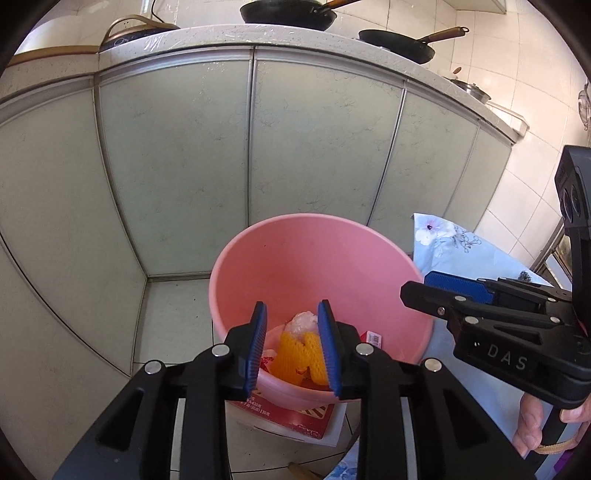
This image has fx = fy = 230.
[INFO] farther object (point (353, 74) | point (295, 201)): point (295, 201)
[INFO] point (291, 205) distance from lens: 639 millimetres
[INFO] more distant: point (141, 169) or point (441, 210): point (441, 210)
[INFO] point (406, 220) z distance from camera: 787 millimetres
[INFO] point (470, 379) camera depth: 145 millimetres
